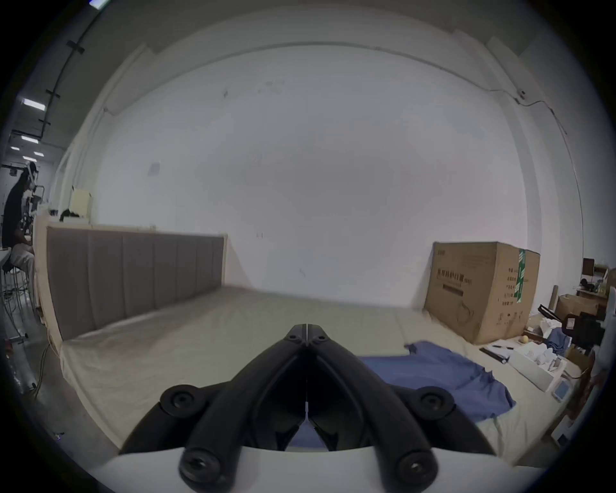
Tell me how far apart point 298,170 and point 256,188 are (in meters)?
0.328

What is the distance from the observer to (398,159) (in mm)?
1147

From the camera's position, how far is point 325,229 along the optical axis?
3.964 feet

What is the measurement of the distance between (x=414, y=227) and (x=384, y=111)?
0.987 meters

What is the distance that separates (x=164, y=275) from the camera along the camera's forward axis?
2.186ft

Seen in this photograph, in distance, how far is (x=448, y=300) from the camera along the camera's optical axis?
0.858 meters

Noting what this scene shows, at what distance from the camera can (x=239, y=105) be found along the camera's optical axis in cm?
126.8

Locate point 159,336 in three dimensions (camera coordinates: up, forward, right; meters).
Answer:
(-0.302, 0.431, -0.504)

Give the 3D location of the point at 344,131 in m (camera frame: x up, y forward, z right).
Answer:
(0.882, 1.186, 0.272)

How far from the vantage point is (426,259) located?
113.9 centimetres

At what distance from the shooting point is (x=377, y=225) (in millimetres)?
1173

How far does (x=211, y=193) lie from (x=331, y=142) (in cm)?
100.0

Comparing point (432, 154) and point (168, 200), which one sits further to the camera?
point (168, 200)

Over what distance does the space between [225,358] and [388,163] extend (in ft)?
4.729

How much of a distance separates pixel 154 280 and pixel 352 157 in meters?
1.397

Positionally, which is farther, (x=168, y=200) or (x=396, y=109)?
(x=168, y=200)

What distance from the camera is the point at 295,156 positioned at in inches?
48.13

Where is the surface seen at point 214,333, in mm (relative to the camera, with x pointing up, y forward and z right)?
(-317, 567, -345)

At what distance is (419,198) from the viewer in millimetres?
1136

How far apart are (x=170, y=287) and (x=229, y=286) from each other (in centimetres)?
53.2
